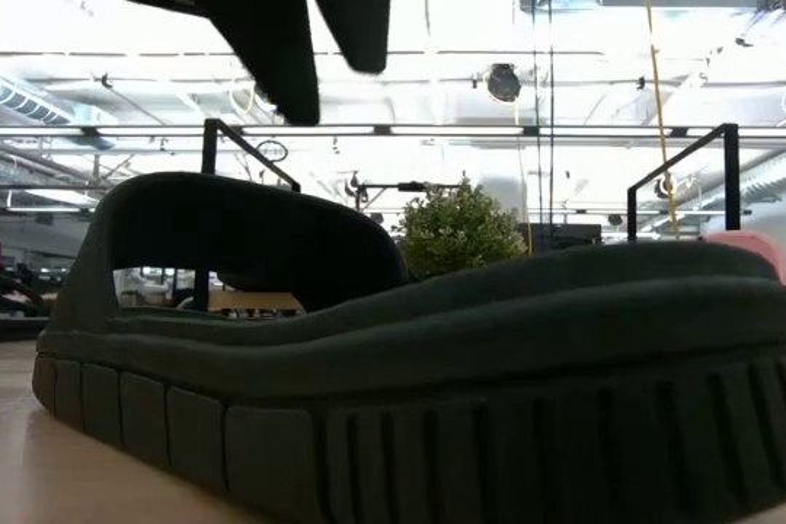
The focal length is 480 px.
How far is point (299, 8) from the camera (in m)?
0.17
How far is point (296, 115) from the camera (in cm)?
15.8
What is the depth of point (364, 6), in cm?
13.0
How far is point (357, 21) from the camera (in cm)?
12.9
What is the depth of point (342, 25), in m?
0.13
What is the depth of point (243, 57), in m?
0.16
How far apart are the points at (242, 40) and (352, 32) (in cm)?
4.8
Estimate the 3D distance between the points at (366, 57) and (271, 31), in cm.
4.9
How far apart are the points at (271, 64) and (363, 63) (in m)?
0.04
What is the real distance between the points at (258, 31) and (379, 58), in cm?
5.0
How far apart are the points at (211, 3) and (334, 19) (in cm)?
5.3
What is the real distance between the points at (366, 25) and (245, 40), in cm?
4.7
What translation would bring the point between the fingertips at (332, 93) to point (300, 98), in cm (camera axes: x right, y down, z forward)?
-1.4, -0.3, 1.1
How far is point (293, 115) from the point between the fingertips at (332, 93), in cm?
1.8
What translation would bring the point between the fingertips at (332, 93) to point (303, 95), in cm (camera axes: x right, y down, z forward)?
-1.3, -0.4, 1.2
